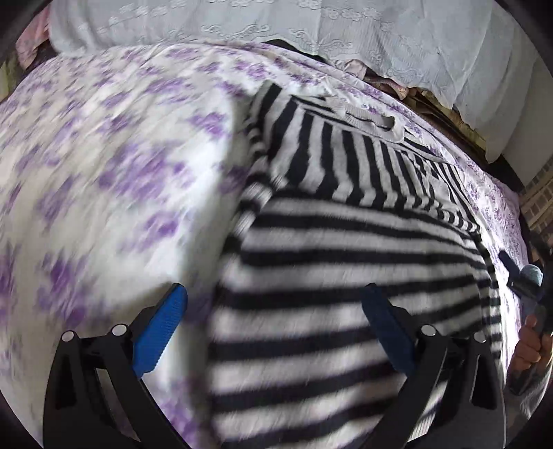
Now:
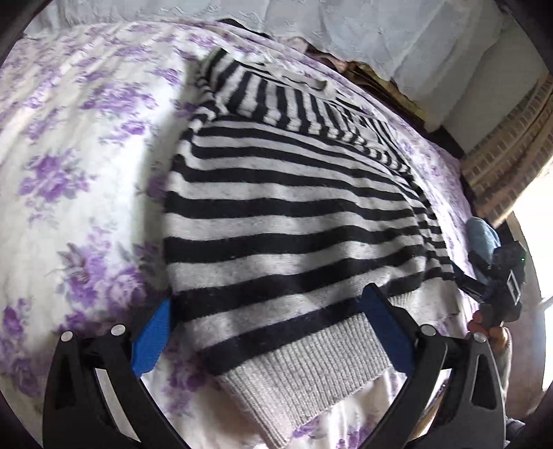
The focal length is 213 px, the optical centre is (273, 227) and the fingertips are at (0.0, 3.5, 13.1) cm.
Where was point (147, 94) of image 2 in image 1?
[181, 162]
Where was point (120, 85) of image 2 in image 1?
[146, 145]
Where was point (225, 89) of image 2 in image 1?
[283, 152]
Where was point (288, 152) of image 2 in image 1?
[361, 249]
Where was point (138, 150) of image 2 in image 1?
[171, 262]
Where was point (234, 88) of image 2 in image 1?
[293, 148]
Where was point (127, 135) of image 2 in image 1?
[152, 241]
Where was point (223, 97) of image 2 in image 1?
[281, 165]
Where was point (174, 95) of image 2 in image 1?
[218, 155]
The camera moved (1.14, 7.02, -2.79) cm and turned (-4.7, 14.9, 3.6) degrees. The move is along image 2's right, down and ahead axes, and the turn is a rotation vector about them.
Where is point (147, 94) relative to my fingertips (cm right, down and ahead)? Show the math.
Match in image 1: (181, 162)
Lens distortion: too large to triangulate
Estimated depth ~ 14.3 cm
Right of the camera ~ -11.7 cm
Down from the camera ~ -12.3 cm
Offset = (right, down, depth) - fingertips = (-11.7, -12.3, 14.3) - (0.0, 3.5, 13.1) = (-11.7, -15.8, 1.2) cm
Between the fingers? no
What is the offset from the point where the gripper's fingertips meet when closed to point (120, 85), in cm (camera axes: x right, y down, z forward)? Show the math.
Match in image 1: (146, 145)
Lens distortion: too large to triangulate
Estimated depth ~ 12.9 cm
Right of the camera ~ -14.8 cm
Down from the camera ~ -13.7 cm
Offset = (right, down, depth) - fingertips = (-14.8, -13.7, 12.9) - (0.0, 3.5, 13.1) = (-14.8, -17.2, -0.2) cm
Between the fingers? no
